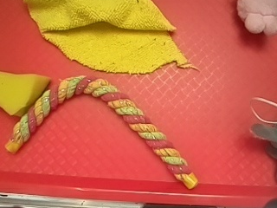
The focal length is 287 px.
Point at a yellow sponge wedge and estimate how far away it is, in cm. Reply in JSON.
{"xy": [9, 91], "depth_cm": 27.8}
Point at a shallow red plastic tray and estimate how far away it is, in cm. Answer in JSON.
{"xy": [221, 170], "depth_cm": 27.9}
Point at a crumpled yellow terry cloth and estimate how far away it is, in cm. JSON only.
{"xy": [95, 24], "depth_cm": 28.9}
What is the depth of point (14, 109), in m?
0.277
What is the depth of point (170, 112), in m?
0.285
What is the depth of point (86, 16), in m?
0.269
